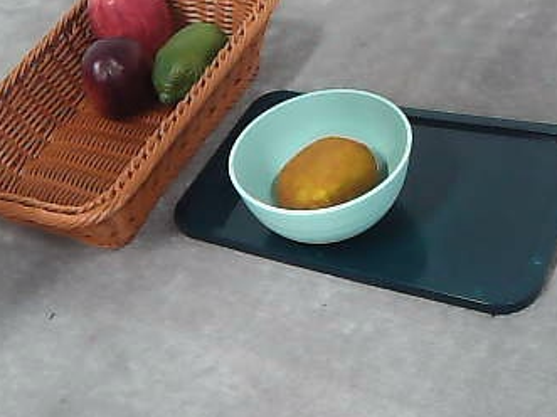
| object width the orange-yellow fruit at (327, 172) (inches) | 2.8 |
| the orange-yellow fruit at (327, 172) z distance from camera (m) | 0.494 |
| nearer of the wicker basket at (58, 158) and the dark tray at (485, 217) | dark tray |
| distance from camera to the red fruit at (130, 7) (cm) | 63.8 |
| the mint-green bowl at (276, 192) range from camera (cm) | 52.1 |
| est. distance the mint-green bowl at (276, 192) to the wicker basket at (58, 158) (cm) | 21.8 |
